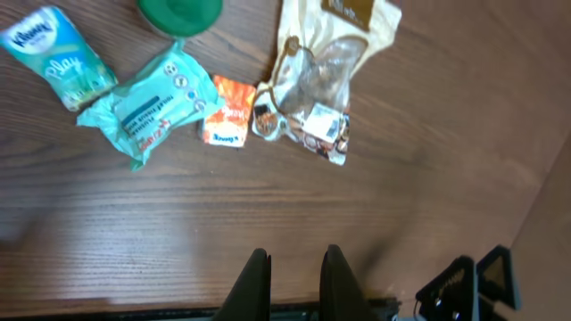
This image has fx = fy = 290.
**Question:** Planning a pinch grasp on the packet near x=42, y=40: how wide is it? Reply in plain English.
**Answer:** About 46 mm, judging by the image.

